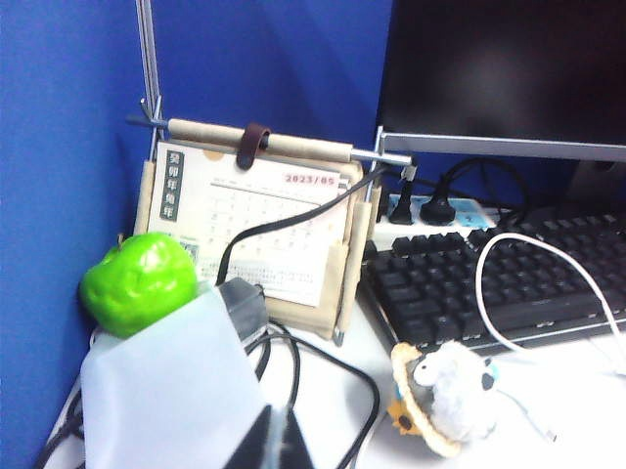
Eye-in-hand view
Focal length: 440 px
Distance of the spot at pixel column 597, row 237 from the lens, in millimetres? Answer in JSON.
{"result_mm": 472}
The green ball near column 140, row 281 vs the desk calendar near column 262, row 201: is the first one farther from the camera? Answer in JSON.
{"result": false}
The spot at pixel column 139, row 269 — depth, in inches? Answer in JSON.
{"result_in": 12.4}
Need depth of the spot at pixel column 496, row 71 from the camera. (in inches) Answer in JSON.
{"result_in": 15.1}
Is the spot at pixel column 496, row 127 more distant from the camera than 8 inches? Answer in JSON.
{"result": true}
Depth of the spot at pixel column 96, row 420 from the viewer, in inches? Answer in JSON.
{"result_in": 9.5}
